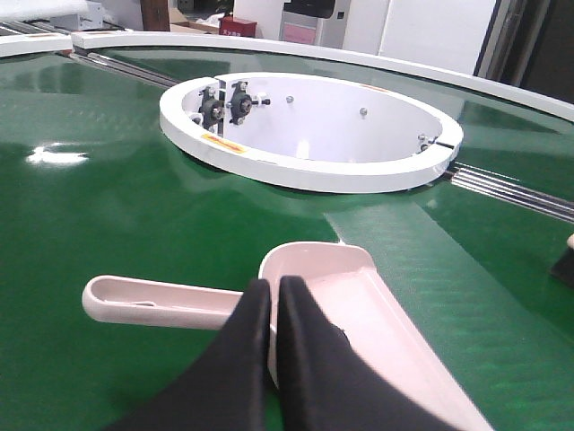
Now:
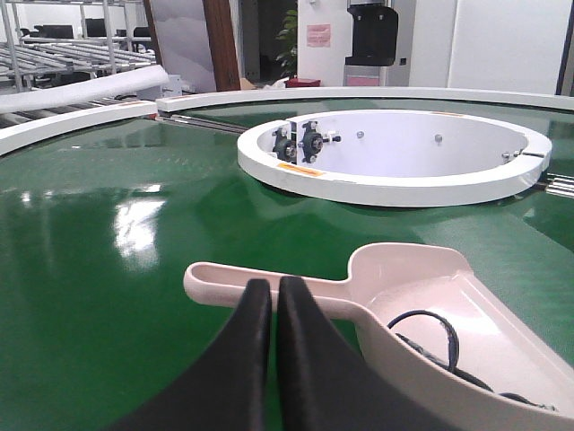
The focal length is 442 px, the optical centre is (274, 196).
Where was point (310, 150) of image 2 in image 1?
[238, 112]
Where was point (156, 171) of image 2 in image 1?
[66, 127]
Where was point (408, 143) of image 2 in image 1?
[335, 113]
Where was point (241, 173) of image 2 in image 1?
[162, 137]
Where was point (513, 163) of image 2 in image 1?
[427, 153]
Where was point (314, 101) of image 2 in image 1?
[247, 53]
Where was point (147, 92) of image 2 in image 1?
[62, 20]
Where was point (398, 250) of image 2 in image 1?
[310, 248]
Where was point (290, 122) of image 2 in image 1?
[219, 81]
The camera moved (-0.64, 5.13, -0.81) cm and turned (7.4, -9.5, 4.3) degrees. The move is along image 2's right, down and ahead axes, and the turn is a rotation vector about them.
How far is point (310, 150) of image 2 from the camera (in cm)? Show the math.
In image 1: (238, 112)
Lens distortion: small
With the camera's turn undone = (238, 112) rotated by (-7.4, 9.5, -4.3) degrees = (307, 170)
Parallax in y = 170 − 150 = 20 px
Pixels from centre = 170 − 196 = -26 px
Depth = (focal length × move down − pixels from centre × move ahead) / parallax = (442 × 5.13 − (-26) × (-0.81)) / 20 = (2267.46 − 21.06) / 20 = 2246.4 / 20 = 112.3 cm
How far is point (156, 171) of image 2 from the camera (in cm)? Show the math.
In image 1: (66, 127)
Lens distortion: small
With the camera's turn undone = (66, 127) rotated by (-7.4, 9.5, -4.3) degrees = (149, 199)
Parallax in y = 199 − 171 = 28 px
Pixels from centre = 199 − 196 = 3 px
Depth = (focal length × move down − pixels from centre × move ahead) / parallax = (442 × 5.13 − 3 × (-0.81)) / 28 = (2267.46 − (-2.43)) / 28 = 2269.89 / 28 = 81.1 cm
